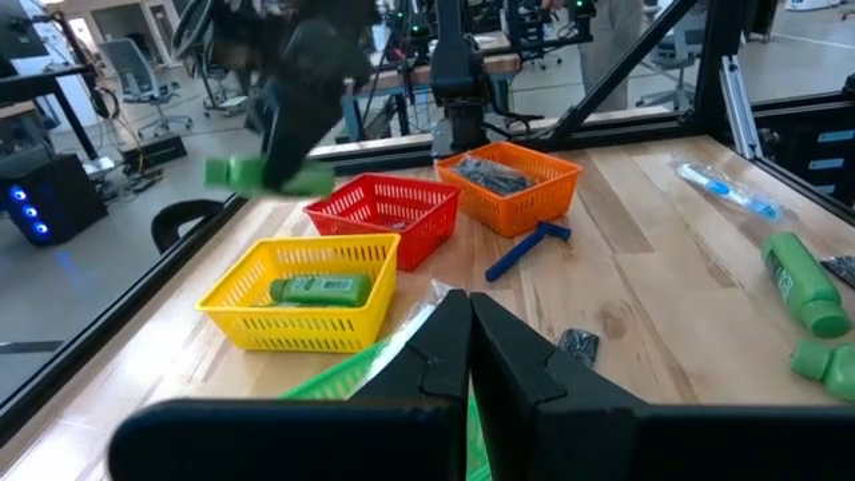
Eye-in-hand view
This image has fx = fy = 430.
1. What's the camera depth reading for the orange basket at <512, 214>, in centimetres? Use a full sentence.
Relative to the camera, the orange basket at <512, 214> sits at a depth of 46.2cm.
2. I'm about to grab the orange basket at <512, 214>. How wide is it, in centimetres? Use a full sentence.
Width-wise, the orange basket at <512, 214> comes in at 17.0cm.
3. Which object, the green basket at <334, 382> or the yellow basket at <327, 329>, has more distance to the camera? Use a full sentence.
In terms of distance to the camera, between the green basket at <334, 382> and the yellow basket at <327, 329> the larger belongs to the yellow basket.
